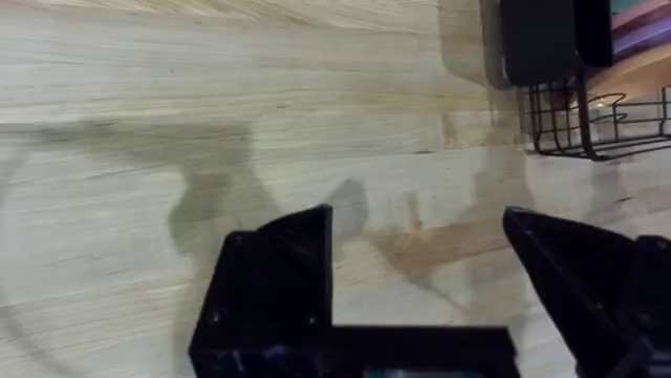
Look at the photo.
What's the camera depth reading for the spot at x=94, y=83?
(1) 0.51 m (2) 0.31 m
2
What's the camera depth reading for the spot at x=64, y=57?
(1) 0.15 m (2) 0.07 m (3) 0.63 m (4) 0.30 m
4
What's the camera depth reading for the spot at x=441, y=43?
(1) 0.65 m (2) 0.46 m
2
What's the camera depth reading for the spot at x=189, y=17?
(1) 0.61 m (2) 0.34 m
2
